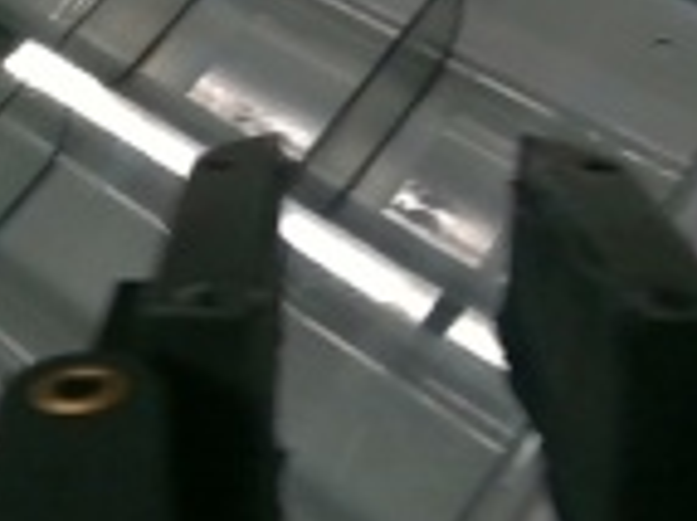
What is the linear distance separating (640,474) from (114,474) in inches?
1.42

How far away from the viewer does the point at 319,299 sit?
207 millimetres

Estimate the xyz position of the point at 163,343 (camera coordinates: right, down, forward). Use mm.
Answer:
(-13, 6, 75)

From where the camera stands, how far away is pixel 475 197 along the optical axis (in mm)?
210

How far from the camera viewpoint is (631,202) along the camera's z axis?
8.9 cm

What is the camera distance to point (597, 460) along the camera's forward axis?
7.9cm

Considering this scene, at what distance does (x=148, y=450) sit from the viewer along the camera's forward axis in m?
0.065

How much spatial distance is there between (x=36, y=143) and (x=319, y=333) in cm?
7.9

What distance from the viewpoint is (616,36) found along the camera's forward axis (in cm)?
22.0

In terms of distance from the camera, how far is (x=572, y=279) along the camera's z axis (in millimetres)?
84

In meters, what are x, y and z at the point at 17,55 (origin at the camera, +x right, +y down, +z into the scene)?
(-0.077, -0.048, 0.239)

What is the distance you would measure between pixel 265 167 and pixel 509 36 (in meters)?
0.136

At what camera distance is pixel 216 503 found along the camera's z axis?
0.253 feet

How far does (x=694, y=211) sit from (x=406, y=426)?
0.218ft

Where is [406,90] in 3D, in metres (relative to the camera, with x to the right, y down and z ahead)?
(0.012, -0.036, 0.222)

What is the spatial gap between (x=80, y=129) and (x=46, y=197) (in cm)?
1.7

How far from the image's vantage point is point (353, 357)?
0.202m
